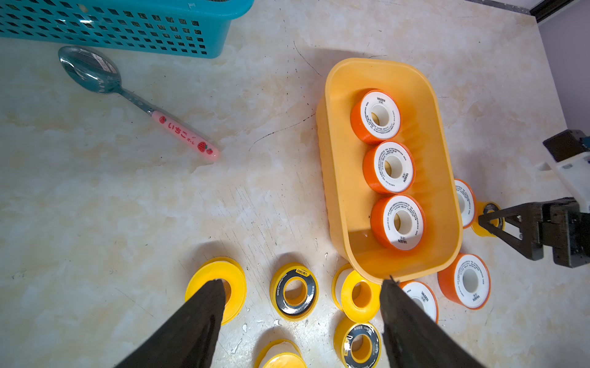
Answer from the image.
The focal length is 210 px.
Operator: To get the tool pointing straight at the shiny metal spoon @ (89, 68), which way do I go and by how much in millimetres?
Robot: Move the gripper 211 millimeters left and 87 millimeters up.
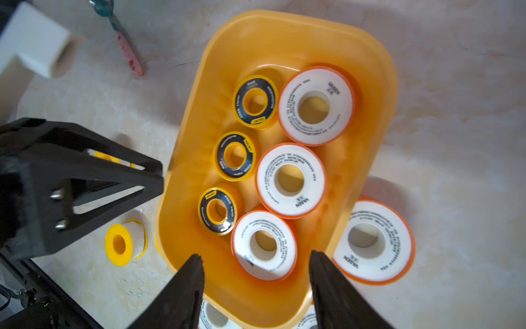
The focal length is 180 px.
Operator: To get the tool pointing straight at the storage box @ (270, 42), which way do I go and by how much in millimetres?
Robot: Move the gripper 12 millimeters right and 103 millimeters up.
